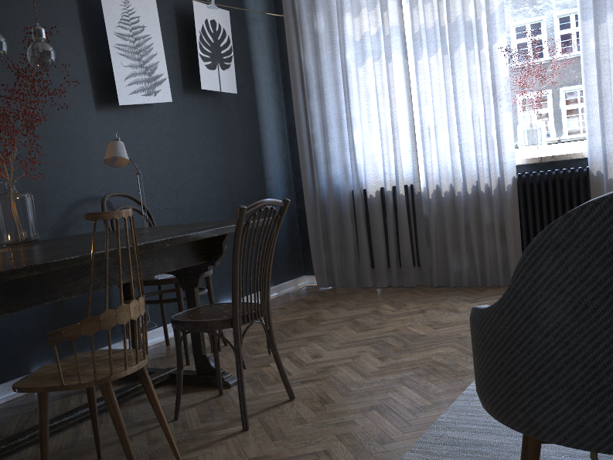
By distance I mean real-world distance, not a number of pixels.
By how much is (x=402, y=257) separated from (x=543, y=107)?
55.4 inches

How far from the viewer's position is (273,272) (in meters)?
5.28

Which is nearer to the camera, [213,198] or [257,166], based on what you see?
[213,198]

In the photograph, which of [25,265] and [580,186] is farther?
[580,186]

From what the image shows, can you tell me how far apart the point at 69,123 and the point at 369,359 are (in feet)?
6.54

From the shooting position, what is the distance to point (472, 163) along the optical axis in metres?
4.70

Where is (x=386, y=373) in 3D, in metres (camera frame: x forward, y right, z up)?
(2.98, 0.35, -0.62)

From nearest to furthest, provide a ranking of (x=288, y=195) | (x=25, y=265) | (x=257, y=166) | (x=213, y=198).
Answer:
1. (x=25, y=265)
2. (x=213, y=198)
3. (x=257, y=166)
4. (x=288, y=195)

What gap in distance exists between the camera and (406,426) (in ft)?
7.67

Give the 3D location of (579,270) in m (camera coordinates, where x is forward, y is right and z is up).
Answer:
(1.14, 0.44, -0.07)

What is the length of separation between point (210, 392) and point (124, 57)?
2023 millimetres

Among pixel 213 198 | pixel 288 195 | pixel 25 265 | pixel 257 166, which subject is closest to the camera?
pixel 25 265

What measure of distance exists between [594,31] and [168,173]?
2.71 metres

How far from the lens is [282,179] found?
5474 mm

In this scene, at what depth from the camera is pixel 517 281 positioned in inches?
48.9

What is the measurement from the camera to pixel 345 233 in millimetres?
5211

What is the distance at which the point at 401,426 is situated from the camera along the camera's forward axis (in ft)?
7.69

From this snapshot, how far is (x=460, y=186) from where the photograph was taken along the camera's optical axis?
4.72 meters

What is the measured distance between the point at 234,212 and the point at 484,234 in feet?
5.66

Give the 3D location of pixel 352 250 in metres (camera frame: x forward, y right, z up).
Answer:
(5.21, 0.34, -0.15)

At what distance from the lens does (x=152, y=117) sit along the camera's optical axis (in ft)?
13.8

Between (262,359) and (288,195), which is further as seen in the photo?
(288,195)

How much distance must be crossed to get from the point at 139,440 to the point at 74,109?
1.97 meters
